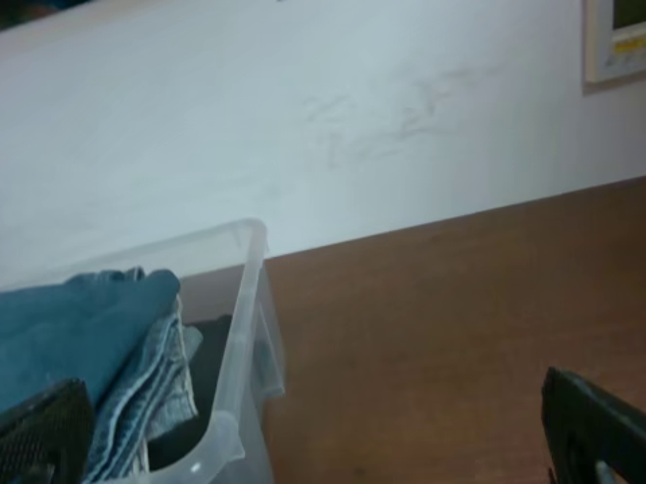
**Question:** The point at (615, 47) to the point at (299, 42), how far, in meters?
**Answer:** It's about 0.379 meters.

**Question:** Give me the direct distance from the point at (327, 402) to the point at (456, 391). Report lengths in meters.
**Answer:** Roughly 0.103 meters.

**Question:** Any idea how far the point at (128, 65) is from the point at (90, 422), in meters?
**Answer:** Somewhere around 0.561 meters.

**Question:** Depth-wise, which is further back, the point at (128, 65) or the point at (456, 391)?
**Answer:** The point at (128, 65) sits farther back.

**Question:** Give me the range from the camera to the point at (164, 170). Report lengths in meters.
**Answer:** Looks like 0.601 meters.

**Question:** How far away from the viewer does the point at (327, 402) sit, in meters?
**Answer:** 0.362 meters.

